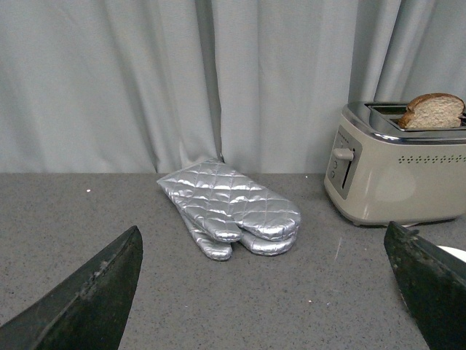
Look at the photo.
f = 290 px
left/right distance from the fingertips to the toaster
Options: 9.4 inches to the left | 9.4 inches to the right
9.4 inches to the right

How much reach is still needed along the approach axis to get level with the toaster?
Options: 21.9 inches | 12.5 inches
12.5 inches

